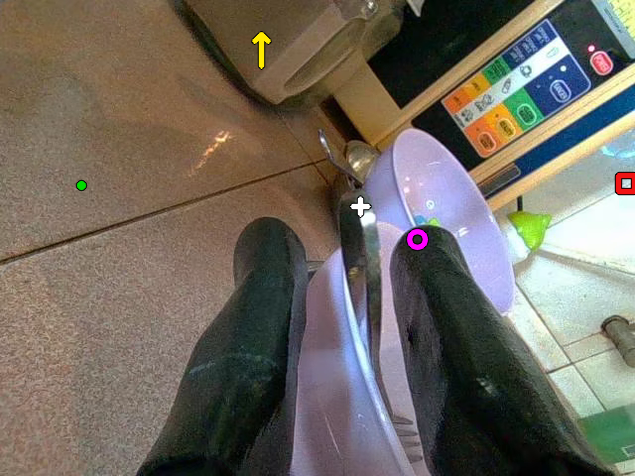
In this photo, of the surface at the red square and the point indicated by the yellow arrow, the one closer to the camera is the point indicated by the yellow arrow.
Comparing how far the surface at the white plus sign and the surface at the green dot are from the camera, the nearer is the surface at the white plus sign.
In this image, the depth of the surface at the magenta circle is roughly 10 cm.
